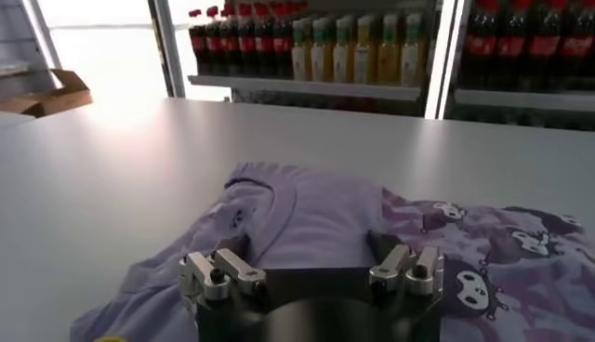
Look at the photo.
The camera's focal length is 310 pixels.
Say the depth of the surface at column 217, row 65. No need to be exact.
120 cm
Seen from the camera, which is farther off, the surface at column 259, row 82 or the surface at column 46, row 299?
the surface at column 259, row 82
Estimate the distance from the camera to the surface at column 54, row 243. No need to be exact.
26 cm
